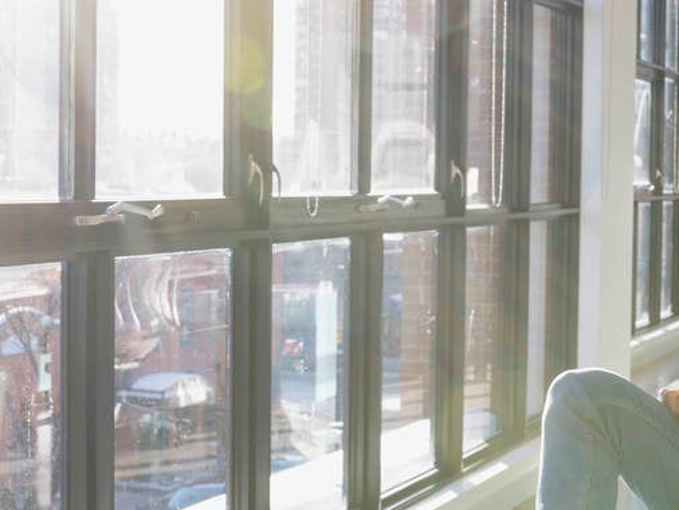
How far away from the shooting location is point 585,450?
7.86 feet

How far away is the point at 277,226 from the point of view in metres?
3.66

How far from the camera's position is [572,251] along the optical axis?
6140mm

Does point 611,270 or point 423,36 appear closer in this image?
point 423,36

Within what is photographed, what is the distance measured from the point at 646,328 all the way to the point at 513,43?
519 centimetres

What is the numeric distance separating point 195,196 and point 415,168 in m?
1.42

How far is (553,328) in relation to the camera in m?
6.07

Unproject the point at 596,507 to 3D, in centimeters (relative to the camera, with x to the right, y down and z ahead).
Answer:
(43, 42, 232)

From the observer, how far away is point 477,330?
529cm

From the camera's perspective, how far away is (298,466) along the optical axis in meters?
3.98

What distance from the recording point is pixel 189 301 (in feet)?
11.1

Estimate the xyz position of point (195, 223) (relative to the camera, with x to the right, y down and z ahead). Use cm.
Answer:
(-34, -7, 330)

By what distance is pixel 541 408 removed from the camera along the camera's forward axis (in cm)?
599

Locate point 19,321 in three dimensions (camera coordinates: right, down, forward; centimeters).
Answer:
(-64, 13, 281)

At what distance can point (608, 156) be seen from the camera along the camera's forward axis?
243 inches

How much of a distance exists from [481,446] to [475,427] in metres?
0.08

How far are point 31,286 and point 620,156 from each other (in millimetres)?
4033

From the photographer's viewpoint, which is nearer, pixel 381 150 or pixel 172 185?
pixel 172 185

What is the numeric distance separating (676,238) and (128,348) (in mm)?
8264

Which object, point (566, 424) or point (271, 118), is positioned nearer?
point (566, 424)

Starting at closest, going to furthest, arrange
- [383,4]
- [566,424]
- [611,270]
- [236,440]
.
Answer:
[566,424] → [236,440] → [383,4] → [611,270]

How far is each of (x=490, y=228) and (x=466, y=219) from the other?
55cm

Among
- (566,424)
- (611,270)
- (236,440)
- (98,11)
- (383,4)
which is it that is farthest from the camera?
(611,270)
